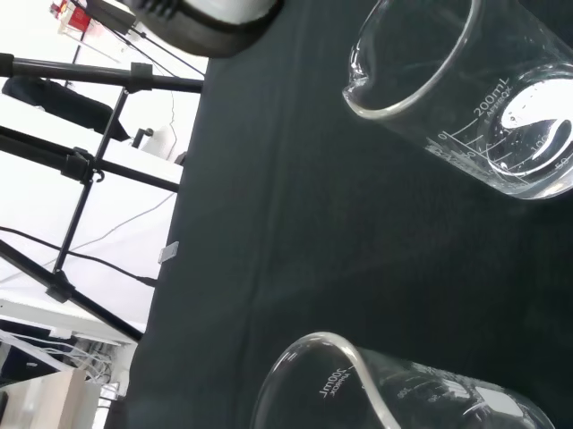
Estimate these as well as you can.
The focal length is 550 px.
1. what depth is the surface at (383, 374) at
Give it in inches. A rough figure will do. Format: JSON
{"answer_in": 7}
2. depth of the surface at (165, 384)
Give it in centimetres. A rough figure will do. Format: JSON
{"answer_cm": 52}
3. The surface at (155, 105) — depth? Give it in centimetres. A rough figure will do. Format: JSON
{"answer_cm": 428}
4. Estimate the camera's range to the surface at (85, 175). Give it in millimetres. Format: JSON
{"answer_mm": 839}
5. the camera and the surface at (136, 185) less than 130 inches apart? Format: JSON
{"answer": true}
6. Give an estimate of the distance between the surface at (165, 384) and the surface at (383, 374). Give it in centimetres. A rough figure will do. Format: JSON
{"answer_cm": 40}
